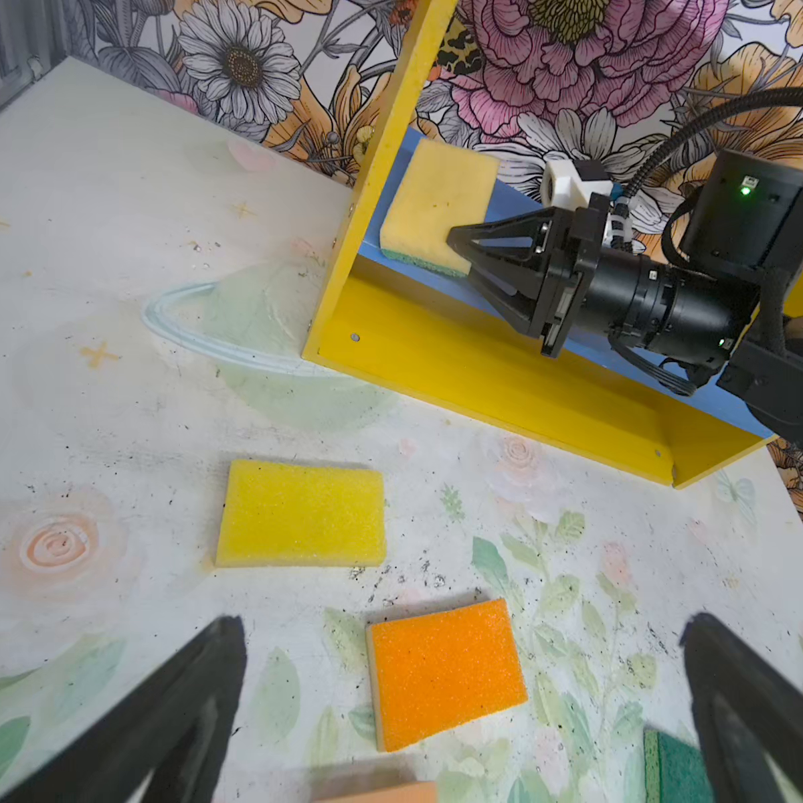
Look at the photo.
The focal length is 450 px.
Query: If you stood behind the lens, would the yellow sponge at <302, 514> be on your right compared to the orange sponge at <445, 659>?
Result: no
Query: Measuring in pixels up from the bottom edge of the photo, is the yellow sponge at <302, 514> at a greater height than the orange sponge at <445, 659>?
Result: yes
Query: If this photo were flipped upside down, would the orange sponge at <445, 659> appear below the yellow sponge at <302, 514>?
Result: no
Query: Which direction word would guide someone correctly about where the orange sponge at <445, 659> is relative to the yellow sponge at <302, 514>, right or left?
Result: right
